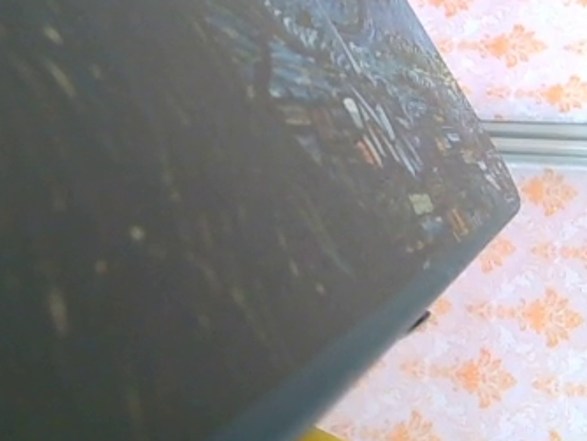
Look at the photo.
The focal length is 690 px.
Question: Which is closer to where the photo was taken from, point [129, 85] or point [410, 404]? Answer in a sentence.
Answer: It's point [129, 85].

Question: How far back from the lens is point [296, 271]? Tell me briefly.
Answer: Close to 7.1 centimeters.

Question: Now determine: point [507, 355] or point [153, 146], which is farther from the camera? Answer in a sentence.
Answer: Point [507, 355] is the more distant one.

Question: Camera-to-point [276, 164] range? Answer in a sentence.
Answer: It's roughly 7.5 centimeters from the lens.

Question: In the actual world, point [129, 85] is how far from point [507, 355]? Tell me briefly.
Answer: roughly 70.9 centimeters

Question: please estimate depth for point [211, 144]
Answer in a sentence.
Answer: The camera is 6.7 centimeters from point [211, 144].

